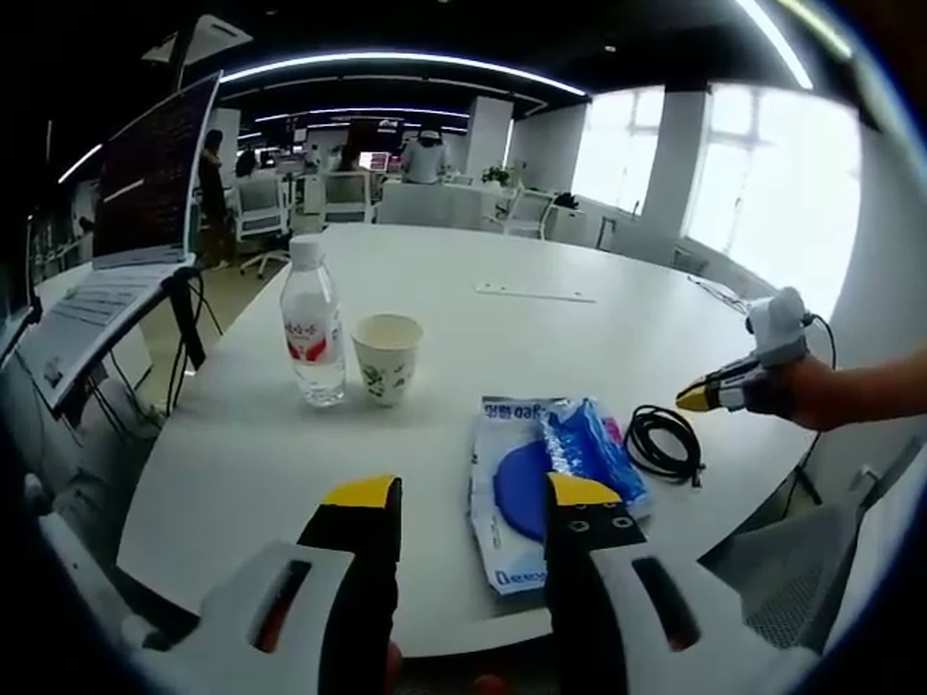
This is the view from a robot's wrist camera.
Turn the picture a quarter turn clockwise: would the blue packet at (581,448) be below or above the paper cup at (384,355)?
Below.

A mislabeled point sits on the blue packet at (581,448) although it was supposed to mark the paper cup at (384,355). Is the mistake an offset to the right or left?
Right.

